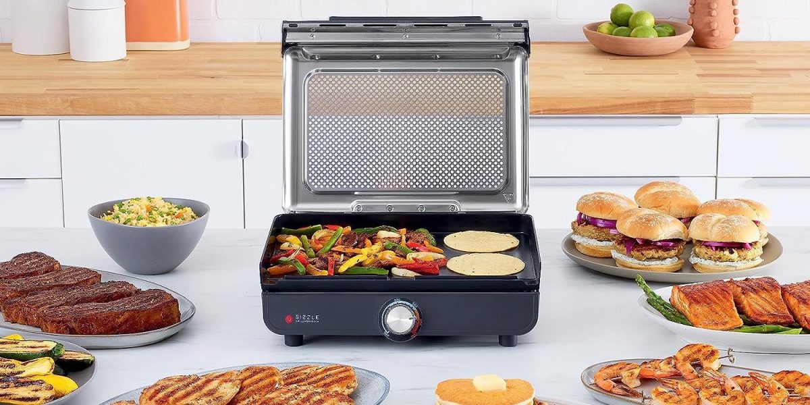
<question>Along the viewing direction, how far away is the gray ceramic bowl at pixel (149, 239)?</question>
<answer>~207.7 centimeters</answer>
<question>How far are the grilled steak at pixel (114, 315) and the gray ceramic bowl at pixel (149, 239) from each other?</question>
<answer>~22.7 centimeters</answer>
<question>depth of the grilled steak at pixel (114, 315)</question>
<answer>~186.8 centimeters</answer>
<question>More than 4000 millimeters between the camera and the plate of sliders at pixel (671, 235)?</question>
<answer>no</answer>
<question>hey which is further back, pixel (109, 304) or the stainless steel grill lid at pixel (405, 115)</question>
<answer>the stainless steel grill lid at pixel (405, 115)</answer>
